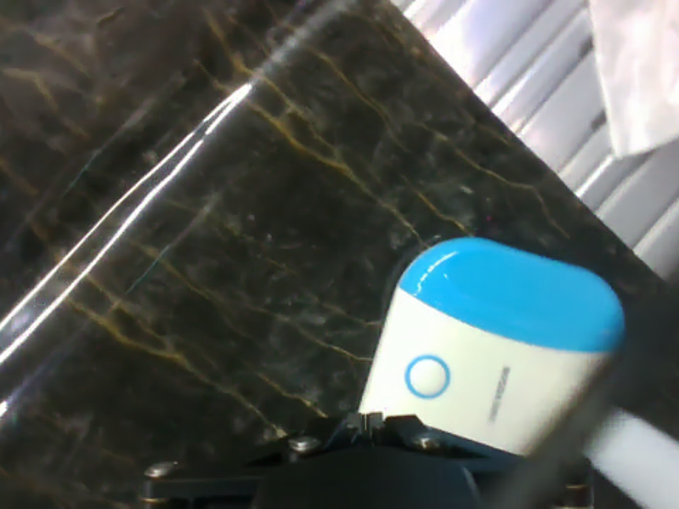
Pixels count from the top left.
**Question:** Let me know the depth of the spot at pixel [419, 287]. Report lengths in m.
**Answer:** Roughly 0.383 metres.

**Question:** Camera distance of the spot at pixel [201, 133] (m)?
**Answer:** 0.367 metres, roughly.

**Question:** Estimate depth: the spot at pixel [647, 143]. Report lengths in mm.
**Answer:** It's 401 millimetres away.

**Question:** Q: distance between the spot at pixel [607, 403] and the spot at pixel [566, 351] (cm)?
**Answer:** 4.5 centimetres or so.

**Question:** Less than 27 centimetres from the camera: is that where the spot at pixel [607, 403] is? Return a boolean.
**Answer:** False

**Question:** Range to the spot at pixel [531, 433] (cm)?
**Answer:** 39.2 centimetres or so.

